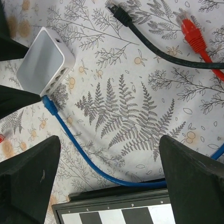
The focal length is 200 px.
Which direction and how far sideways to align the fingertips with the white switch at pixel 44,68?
9.7 cm left
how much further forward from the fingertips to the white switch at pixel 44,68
16.2 cm
